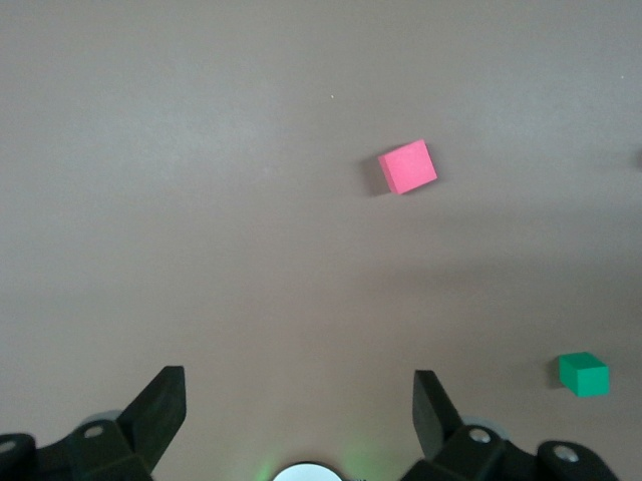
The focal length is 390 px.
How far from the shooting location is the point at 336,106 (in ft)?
1.932

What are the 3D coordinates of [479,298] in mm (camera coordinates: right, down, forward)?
(259, 89, 645)

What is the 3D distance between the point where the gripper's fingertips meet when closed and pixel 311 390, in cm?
55.1

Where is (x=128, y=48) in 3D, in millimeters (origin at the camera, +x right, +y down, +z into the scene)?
(-291, -293, 575)

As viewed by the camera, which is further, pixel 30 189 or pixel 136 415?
pixel 30 189

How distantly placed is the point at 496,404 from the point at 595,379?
0.161 meters

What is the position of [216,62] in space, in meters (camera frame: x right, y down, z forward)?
(-0.161, -0.273, 0.578)

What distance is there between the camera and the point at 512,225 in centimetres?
62.2

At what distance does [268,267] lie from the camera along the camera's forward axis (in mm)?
638

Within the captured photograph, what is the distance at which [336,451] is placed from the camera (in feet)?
2.306

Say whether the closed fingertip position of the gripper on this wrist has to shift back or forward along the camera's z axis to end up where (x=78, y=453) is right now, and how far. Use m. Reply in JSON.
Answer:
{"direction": "back", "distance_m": 0.068}

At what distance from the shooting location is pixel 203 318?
2.152 feet

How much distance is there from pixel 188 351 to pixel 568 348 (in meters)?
0.653

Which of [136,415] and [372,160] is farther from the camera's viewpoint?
[372,160]

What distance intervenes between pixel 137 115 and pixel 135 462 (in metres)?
0.615

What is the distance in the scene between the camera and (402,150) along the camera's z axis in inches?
21.56

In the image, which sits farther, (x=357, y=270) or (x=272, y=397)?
(x=272, y=397)

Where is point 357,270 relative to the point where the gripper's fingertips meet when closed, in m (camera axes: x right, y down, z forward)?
(0.065, -0.021, 0.473)

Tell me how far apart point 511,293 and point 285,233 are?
1.266 feet

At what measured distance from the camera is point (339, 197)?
2.019 feet

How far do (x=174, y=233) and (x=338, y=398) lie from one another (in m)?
0.397

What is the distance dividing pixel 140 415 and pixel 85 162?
61.5cm

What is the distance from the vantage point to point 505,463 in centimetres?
9.9

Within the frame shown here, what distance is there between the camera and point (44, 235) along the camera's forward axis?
2.068 feet

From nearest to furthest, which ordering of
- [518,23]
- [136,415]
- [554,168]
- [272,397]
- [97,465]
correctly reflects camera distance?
[97,465] < [136,415] < [518,23] < [554,168] < [272,397]

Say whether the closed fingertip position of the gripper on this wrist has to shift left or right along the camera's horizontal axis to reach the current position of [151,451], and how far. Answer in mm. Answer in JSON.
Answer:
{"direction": "left", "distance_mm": 46}

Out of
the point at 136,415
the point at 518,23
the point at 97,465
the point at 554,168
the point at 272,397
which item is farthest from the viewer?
the point at 272,397
